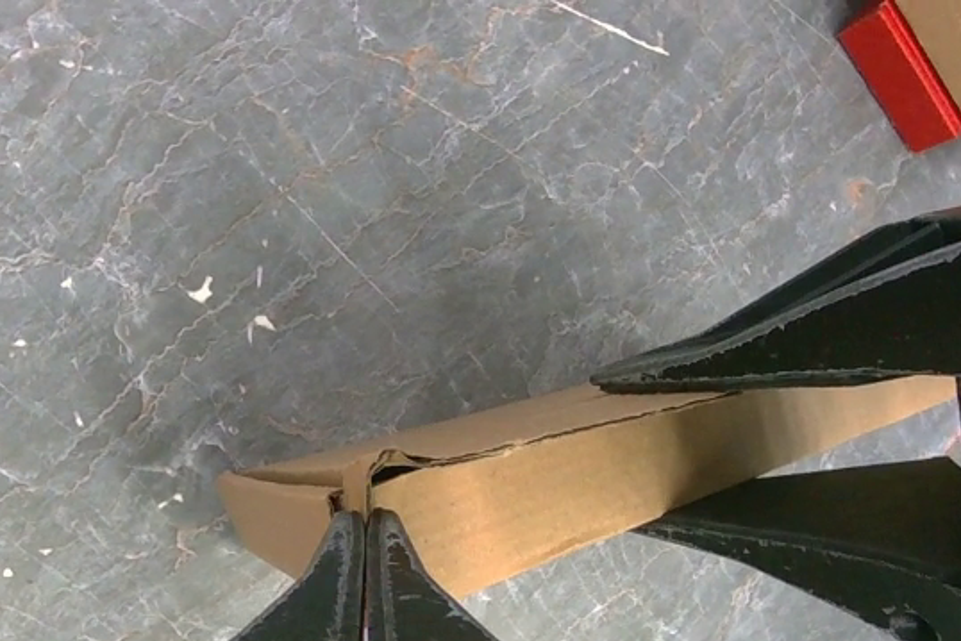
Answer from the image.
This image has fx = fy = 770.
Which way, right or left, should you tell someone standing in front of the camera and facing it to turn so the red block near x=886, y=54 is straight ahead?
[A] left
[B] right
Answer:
A
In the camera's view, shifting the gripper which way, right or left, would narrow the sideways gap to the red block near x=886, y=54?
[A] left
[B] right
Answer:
B
